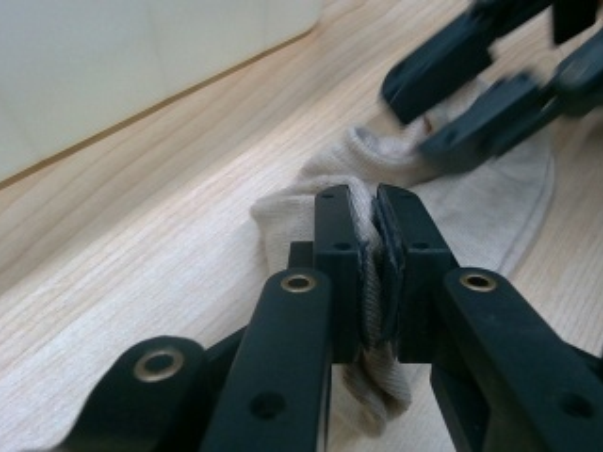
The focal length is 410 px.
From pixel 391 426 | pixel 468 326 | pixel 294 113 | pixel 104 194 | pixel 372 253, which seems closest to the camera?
pixel 468 326

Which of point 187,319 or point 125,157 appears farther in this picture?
point 125,157

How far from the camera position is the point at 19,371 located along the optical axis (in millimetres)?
127

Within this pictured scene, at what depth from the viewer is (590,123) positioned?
0.667ft

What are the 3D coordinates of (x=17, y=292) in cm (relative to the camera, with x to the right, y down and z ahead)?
(-9.2, 2.2, 14.1)

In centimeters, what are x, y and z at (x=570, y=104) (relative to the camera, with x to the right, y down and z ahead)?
(7.9, -3.6, 11.3)

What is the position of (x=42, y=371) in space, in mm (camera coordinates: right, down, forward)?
(-77, 44, 127)

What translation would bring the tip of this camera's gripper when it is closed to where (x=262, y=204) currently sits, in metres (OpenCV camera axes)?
(-0.032, -0.010, 0.038)

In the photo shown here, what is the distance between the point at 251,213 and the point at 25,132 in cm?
8.4

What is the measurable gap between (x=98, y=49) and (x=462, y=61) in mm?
128

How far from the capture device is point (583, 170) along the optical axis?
0.605ft

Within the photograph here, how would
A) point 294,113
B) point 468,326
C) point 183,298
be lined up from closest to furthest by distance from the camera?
point 468,326
point 183,298
point 294,113

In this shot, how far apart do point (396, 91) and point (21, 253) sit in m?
0.141

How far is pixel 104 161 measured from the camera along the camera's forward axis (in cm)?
17.2

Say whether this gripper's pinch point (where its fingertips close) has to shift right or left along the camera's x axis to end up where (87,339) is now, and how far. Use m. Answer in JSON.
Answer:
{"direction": "left", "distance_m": 0.085}

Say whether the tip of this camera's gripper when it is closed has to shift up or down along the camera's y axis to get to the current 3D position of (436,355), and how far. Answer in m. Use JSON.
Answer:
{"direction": "down", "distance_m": 0.019}

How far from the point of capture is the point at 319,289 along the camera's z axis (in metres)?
0.061

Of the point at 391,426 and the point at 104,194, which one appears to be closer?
the point at 391,426

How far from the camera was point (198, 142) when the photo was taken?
181 mm

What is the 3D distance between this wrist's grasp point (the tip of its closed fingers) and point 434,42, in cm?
7.3

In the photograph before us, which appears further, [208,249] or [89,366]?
[208,249]

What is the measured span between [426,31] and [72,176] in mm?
206

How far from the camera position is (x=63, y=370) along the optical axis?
128mm

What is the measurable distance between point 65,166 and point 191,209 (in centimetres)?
5.5

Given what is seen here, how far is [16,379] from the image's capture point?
0.414 ft

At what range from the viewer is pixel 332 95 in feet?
0.667
